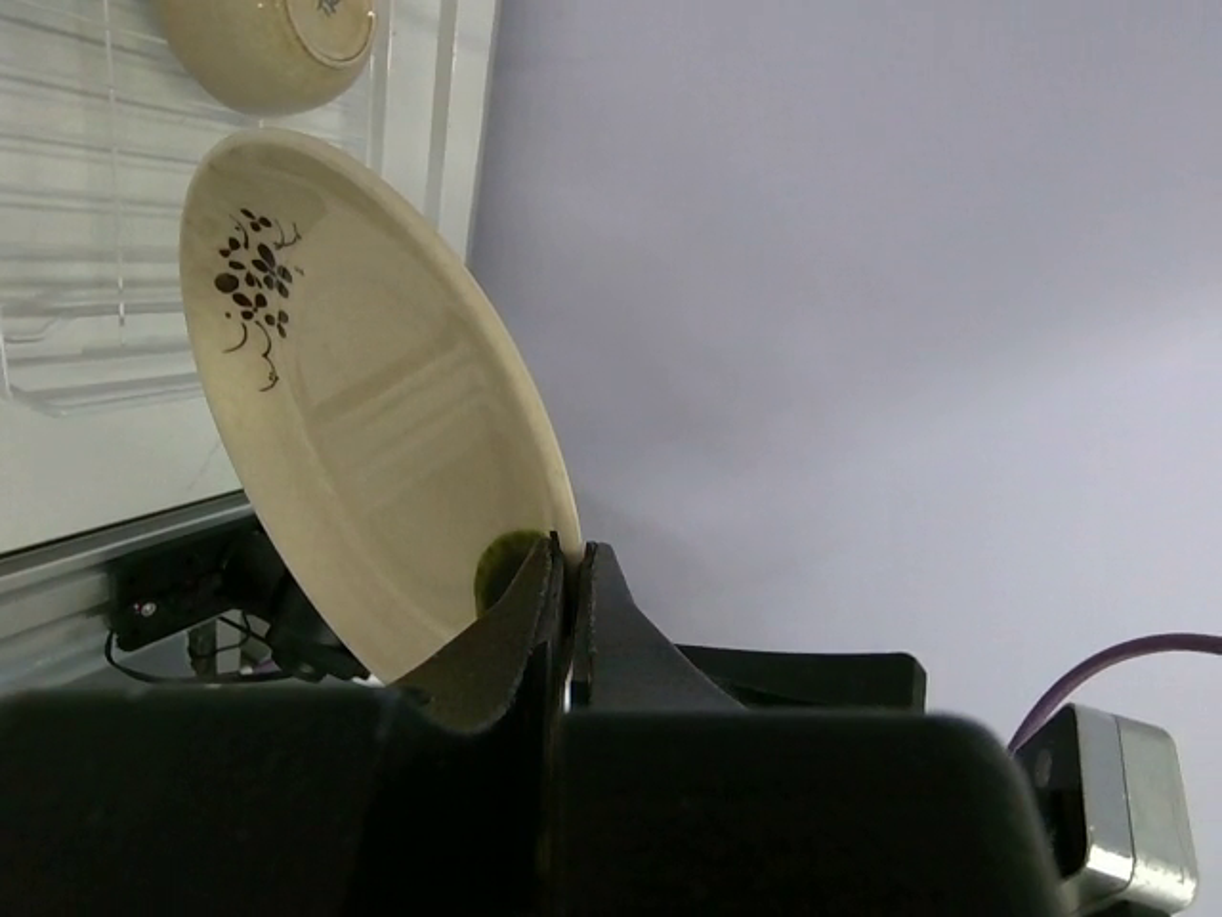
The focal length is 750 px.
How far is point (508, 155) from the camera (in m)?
0.716
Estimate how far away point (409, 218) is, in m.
0.139
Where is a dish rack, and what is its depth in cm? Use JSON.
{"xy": [107, 125], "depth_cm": 40.4}
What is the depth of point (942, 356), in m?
0.585
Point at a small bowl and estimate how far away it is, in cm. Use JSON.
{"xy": [273, 58], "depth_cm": 37.4}
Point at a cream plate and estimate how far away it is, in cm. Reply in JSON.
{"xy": [375, 402], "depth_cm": 18.5}
